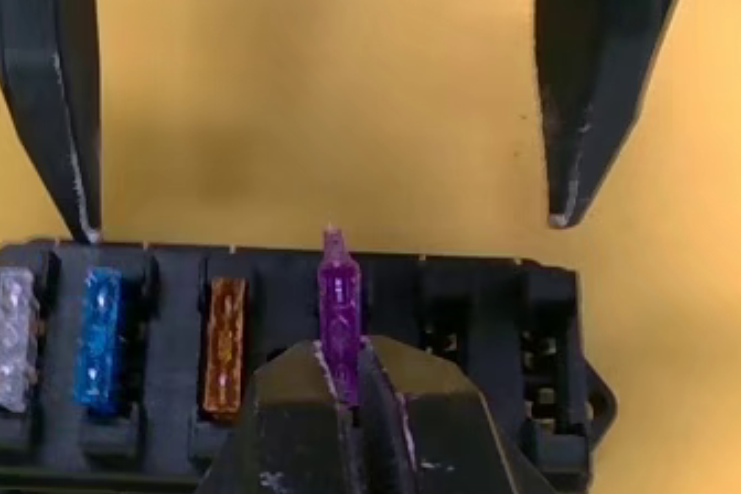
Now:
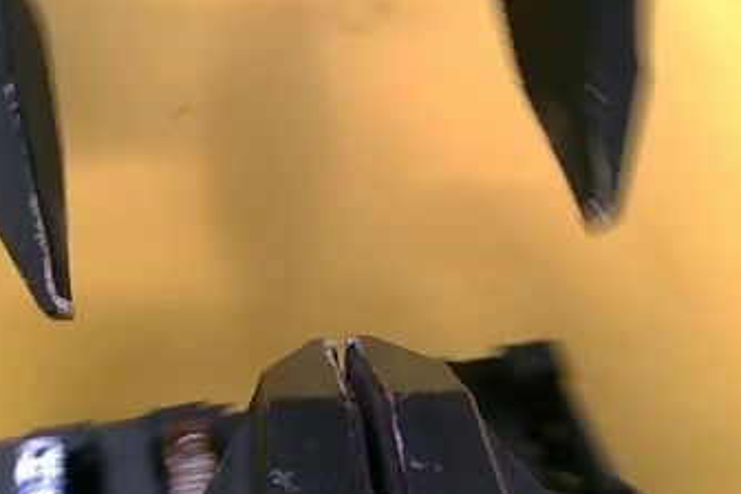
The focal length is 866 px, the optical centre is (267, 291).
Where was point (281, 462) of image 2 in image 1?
on the gripper
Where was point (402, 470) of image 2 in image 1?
on the gripper
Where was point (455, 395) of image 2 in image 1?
on the gripper
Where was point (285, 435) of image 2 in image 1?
on the gripper
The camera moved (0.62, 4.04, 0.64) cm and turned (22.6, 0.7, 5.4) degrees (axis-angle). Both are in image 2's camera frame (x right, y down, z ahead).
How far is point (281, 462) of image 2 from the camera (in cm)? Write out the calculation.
In image 1: it moves with the camera, so can't triangulate
Estimated depth ≈ 6.8 cm
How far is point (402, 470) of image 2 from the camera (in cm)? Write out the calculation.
In image 1: it moves with the camera, so can't triangulate
Estimated depth ≈ 6.9 cm
